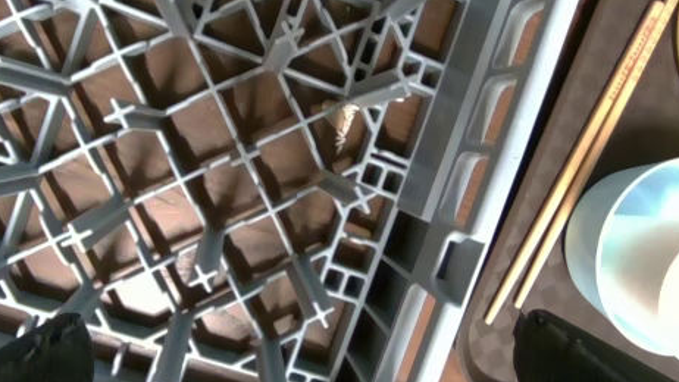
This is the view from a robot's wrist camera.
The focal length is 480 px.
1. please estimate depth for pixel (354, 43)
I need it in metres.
Its depth is about 0.285m.
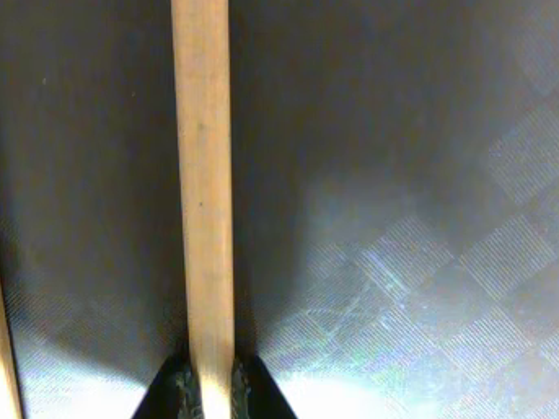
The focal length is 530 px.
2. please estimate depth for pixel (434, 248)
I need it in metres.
Its depth is about 0.094m.
